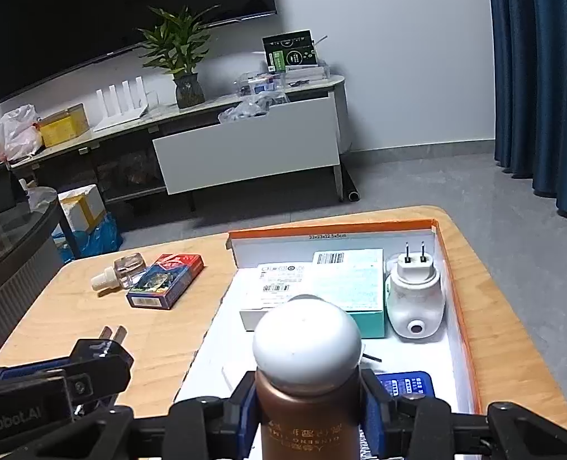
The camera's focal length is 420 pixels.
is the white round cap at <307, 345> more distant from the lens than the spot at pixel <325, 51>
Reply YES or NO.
NO
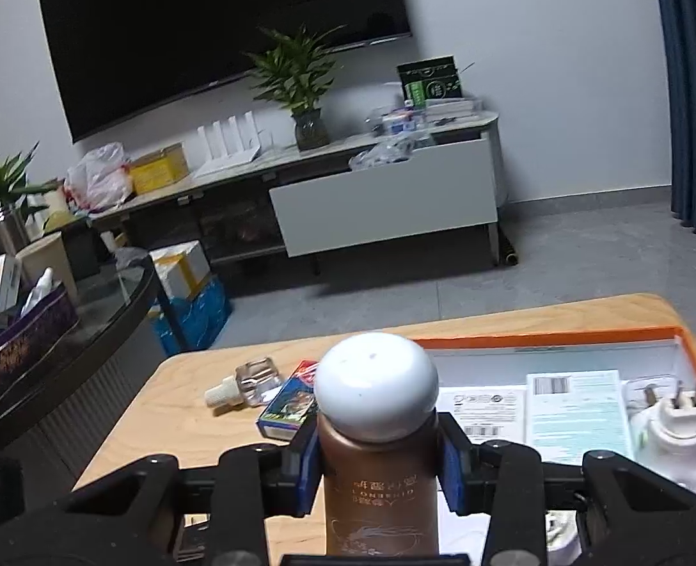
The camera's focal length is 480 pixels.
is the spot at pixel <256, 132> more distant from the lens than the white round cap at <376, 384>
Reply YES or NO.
YES
